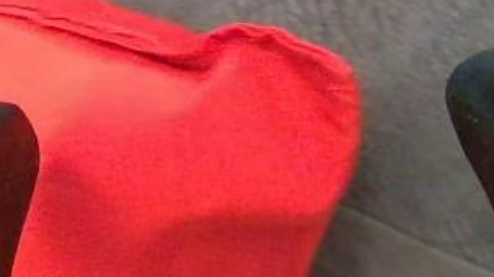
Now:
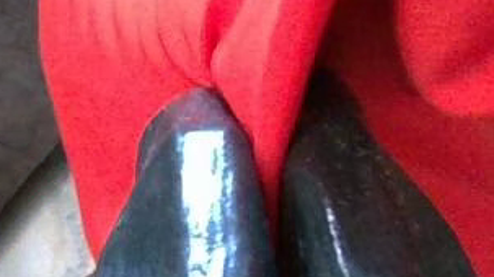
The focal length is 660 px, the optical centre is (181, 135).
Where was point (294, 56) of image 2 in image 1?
moved
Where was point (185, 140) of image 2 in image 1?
moved
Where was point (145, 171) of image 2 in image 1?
moved
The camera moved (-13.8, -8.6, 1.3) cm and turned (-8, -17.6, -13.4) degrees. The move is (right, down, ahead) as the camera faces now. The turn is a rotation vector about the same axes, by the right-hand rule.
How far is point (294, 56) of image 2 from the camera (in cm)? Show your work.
Match in image 1: it moved, so can't triangulate
Depth ≈ 6.8 cm
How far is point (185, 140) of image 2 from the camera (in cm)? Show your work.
Match in image 1: it moved, so can't triangulate
Depth ≈ 6.8 cm
